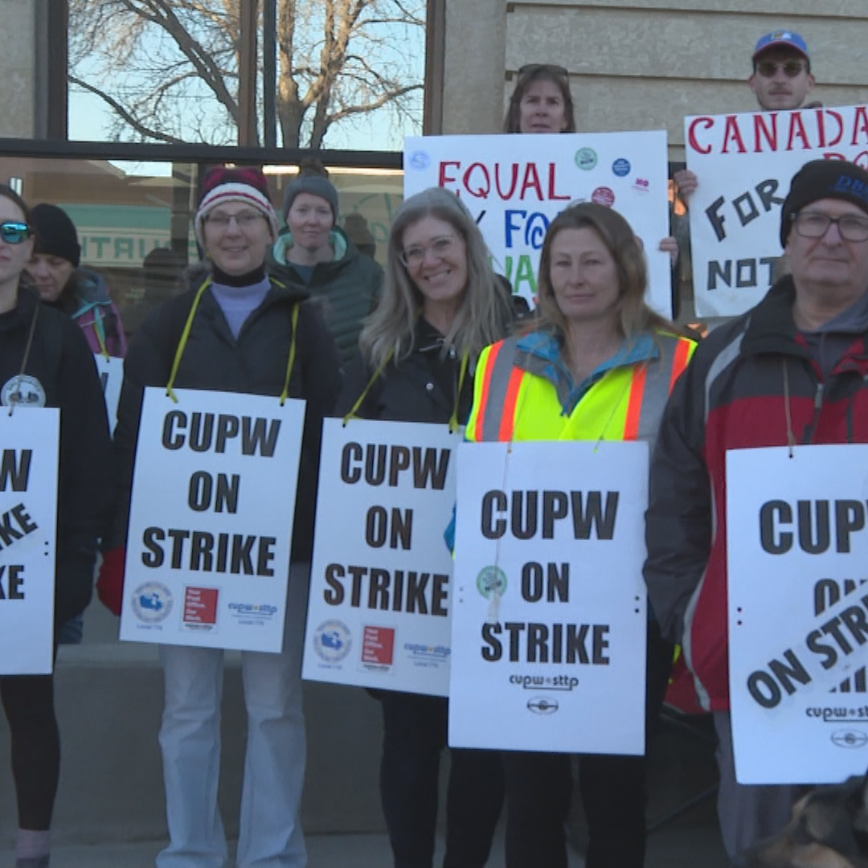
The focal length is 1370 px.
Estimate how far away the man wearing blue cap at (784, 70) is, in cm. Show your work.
Edges: (784, 29), (784, 110)
True size ≈ 32.2 cm
Size in pixels = 110 - 29 = 81 px
Depth = focal length · true size / size in pixels = 1370 · 32.2 / 81 = 544.6 cm
